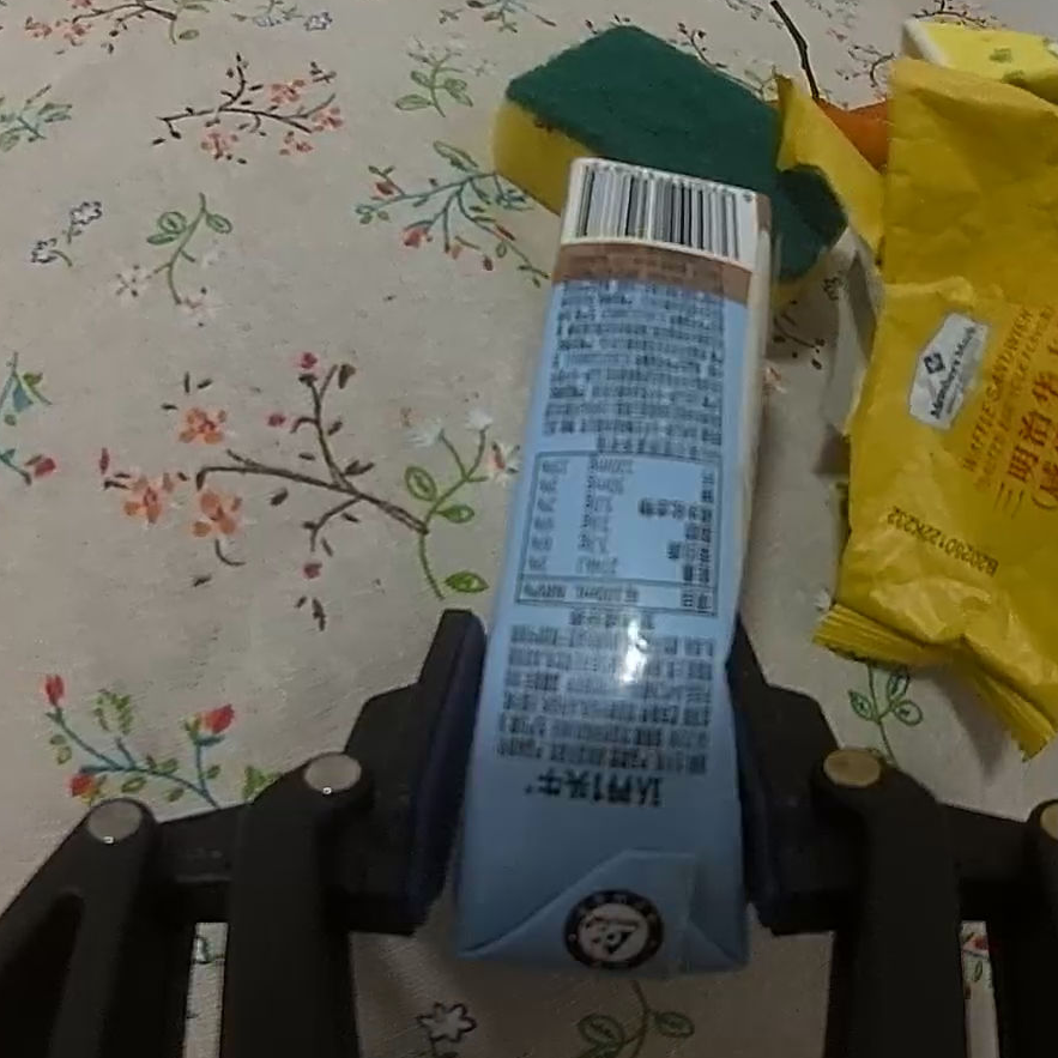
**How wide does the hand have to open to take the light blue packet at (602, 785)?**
3.1 cm.

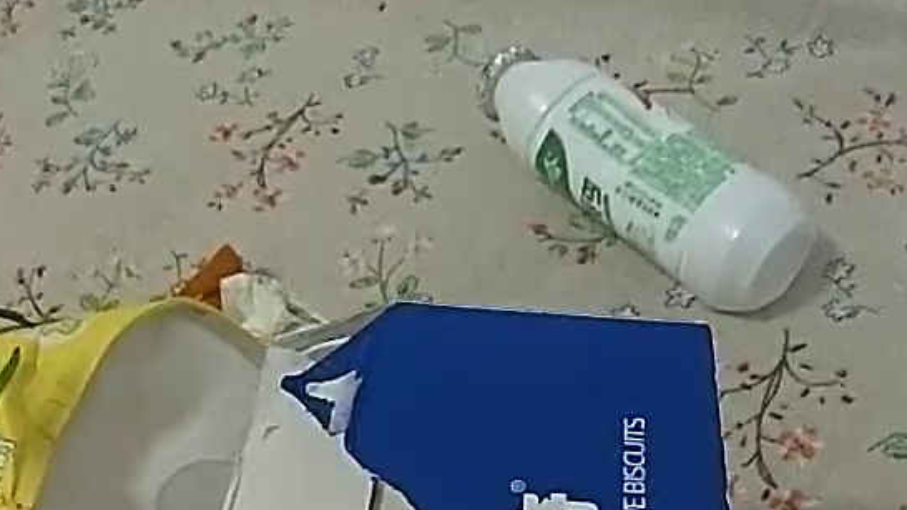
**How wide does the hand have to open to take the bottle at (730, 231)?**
3.8 cm.

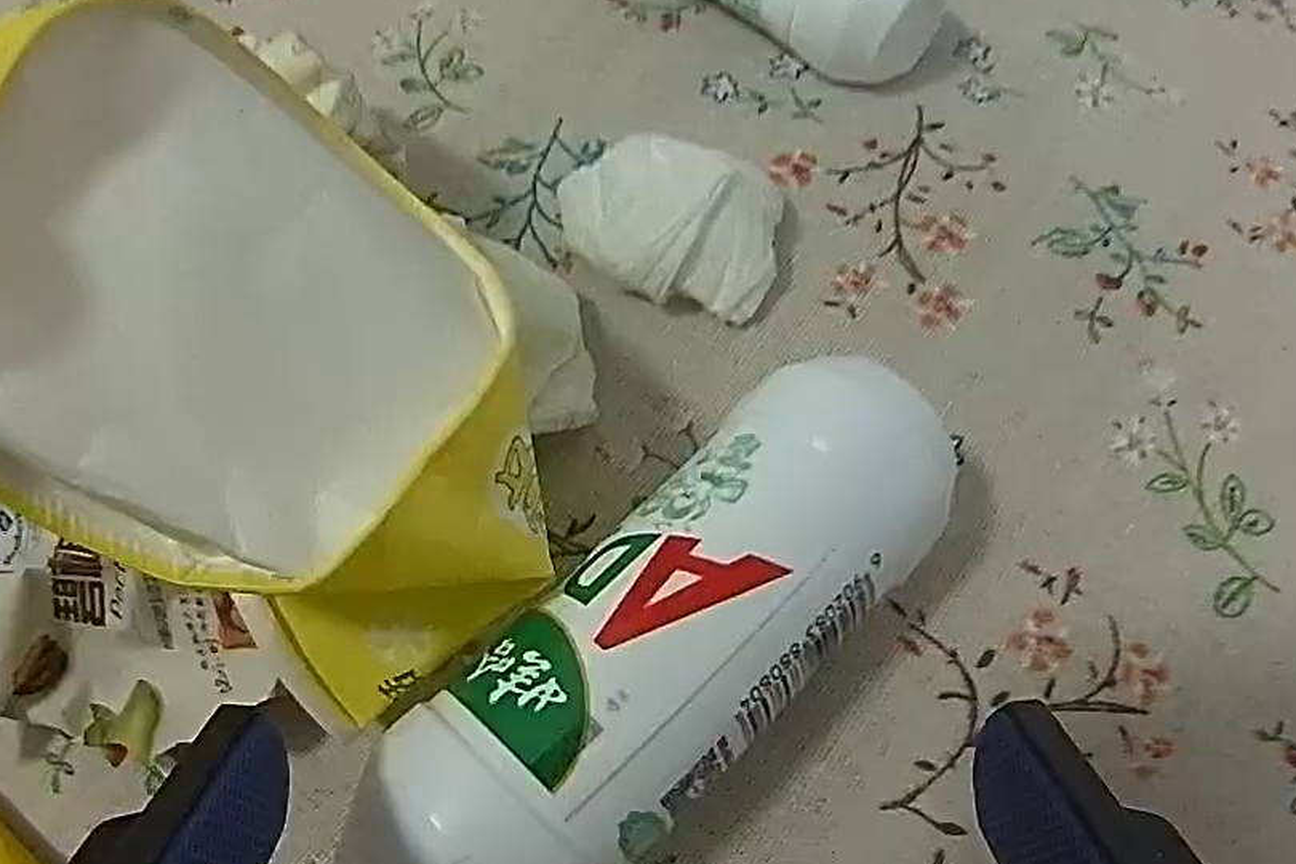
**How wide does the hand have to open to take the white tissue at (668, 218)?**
3.1 cm.

